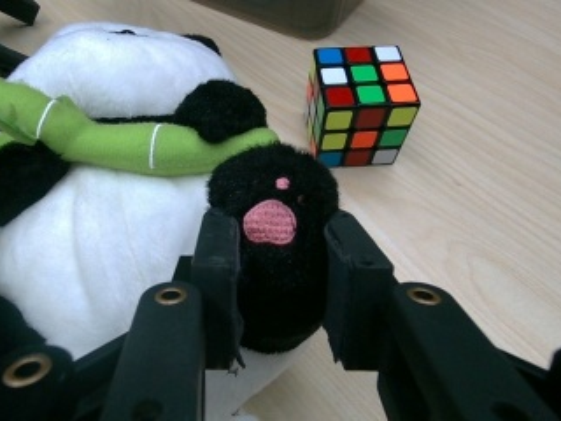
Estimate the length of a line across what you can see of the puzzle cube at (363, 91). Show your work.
Actual span ≈ 7.5 cm
Edge pixels: (363, 46), (363, 164)
Span in the image = 164 − 46 = 118 px
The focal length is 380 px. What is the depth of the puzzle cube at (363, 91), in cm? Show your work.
Depth = focal length × actual span / span in the image = 380 × 7.5 / 118 = 24.2 cm
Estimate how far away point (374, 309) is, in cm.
7.5
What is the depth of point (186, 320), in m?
0.063
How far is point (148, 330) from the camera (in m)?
0.060
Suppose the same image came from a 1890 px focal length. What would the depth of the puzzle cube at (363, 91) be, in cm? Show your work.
Depth = focal length × actual span / span in the image = 1890 × 7.5 / 118 = 120.1 cm
